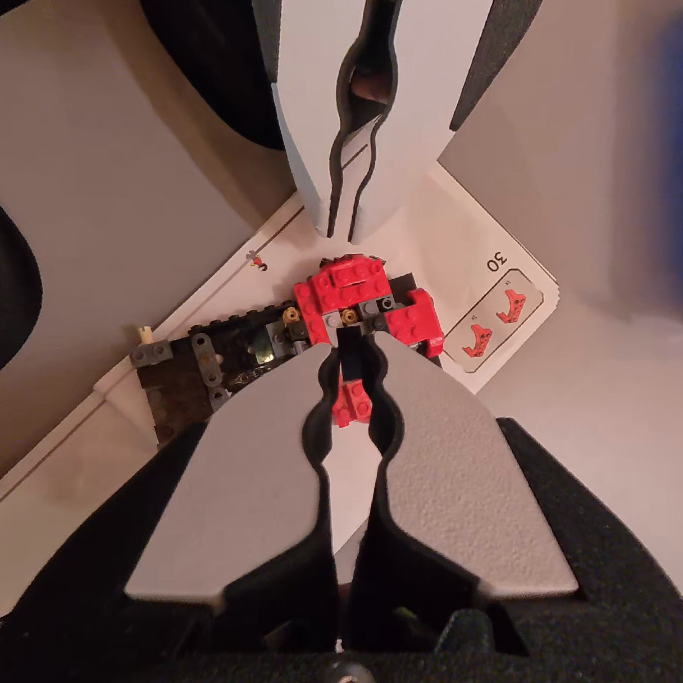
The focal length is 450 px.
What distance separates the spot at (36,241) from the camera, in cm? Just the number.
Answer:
20.8
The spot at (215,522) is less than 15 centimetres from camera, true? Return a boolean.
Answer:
true
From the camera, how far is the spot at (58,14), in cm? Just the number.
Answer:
22.2
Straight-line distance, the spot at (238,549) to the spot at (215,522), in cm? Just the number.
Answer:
0.7
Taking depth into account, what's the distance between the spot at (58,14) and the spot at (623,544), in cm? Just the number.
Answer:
29.0
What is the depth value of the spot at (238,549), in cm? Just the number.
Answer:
6.7
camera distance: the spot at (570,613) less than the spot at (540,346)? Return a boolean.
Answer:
true
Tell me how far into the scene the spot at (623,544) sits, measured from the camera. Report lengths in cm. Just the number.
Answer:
6.5
